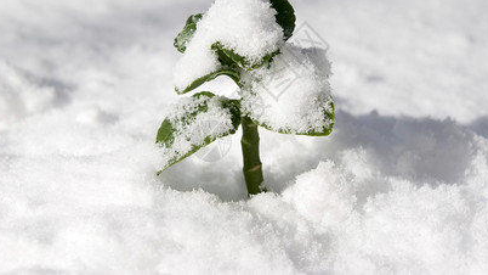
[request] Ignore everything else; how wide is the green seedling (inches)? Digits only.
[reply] 3.3
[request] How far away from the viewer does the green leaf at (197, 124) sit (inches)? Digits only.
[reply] 16.0
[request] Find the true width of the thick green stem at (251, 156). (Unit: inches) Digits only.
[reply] 0.3
